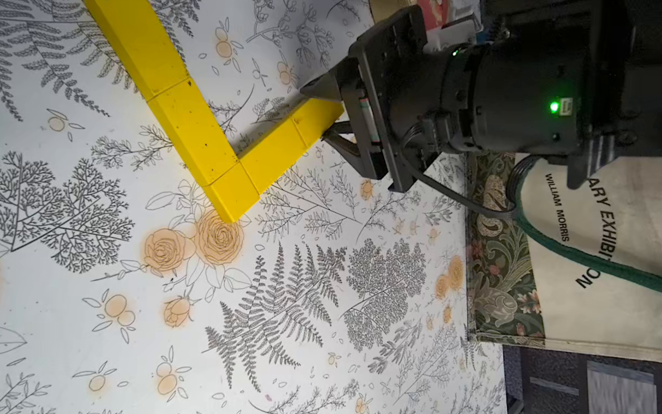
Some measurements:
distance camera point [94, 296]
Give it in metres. I'd estimate 0.201 metres.
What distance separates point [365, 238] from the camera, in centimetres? Roughly 38.1 centimetres from the viewpoint.
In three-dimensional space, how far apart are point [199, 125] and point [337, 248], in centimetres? That's roughly 17.0 centimetres.
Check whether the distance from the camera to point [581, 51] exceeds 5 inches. yes
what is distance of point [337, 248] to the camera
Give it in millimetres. About 352 millimetres.
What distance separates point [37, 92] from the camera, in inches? The depth is 7.4 inches.
